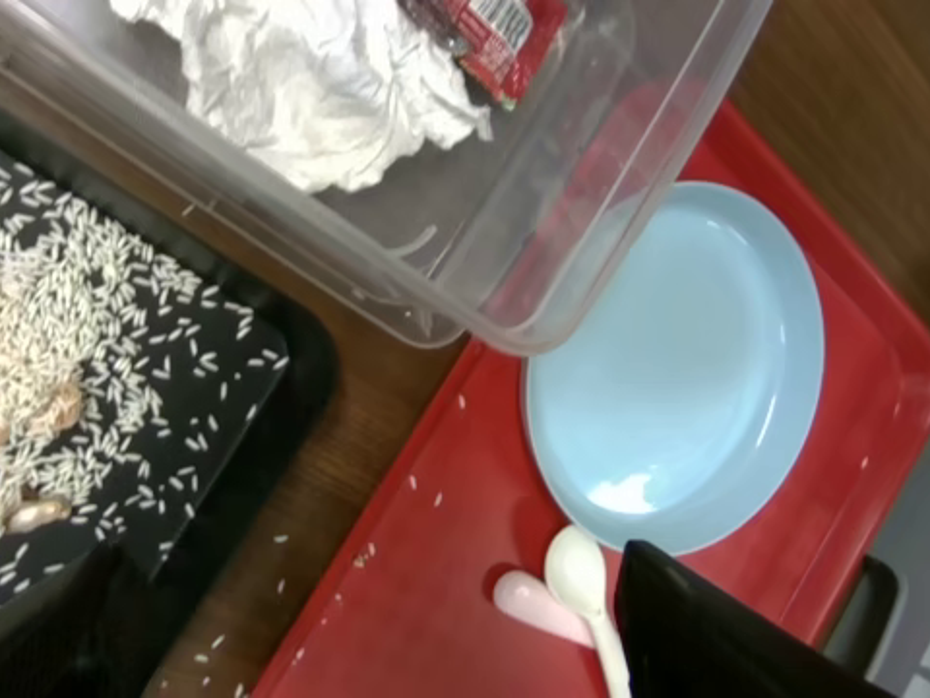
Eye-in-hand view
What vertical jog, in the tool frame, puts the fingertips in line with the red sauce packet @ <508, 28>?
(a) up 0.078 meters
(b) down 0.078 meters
a
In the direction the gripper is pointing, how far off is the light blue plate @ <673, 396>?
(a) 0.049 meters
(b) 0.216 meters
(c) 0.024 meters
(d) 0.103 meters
b
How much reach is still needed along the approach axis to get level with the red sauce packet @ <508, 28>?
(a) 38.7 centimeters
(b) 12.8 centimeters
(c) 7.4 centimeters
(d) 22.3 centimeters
d
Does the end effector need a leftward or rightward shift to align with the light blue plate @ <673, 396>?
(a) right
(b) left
a
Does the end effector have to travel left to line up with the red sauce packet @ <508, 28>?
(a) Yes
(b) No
b
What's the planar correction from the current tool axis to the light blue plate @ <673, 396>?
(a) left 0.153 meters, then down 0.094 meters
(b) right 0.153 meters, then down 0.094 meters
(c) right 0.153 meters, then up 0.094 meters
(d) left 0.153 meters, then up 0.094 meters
b
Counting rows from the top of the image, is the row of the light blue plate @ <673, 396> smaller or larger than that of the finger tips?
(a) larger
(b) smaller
b
